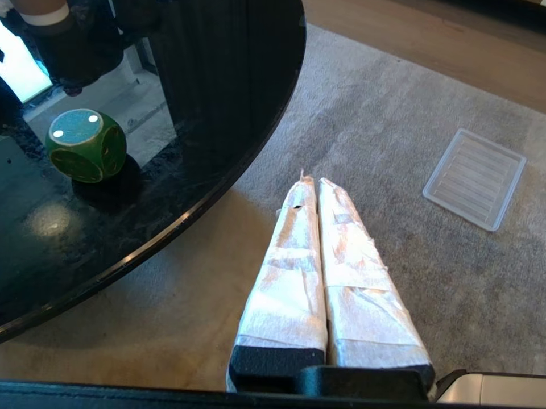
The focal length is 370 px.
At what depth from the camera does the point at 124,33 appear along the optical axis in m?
0.502

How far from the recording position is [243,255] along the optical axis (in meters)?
0.801

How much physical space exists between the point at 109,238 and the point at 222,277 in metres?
0.466

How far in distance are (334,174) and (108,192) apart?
0.646 metres

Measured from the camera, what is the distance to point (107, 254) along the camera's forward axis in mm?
315

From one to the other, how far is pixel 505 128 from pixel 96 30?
3.422ft

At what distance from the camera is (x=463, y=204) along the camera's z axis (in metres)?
0.885

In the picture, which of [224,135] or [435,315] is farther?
[435,315]

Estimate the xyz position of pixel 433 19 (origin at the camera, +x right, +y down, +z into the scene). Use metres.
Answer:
(0.584, -0.675, 1.337)

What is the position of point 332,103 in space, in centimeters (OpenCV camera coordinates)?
(17.2, -29.1, 107.0)

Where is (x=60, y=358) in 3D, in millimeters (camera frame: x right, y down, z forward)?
(-394, 285, 679)

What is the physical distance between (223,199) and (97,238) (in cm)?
55.7

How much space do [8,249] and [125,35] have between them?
0.322 m

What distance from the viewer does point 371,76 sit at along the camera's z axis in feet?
3.757

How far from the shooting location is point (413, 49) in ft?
4.046

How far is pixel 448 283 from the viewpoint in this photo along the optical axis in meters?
0.775

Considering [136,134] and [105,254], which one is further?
[136,134]

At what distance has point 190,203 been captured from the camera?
345mm

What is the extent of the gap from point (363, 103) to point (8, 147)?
90.8cm

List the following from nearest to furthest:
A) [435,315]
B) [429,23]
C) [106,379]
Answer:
[106,379] → [435,315] → [429,23]

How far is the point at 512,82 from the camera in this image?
3.784 feet

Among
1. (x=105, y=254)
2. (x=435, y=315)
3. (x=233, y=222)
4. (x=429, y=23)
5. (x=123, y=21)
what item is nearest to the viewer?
(x=105, y=254)
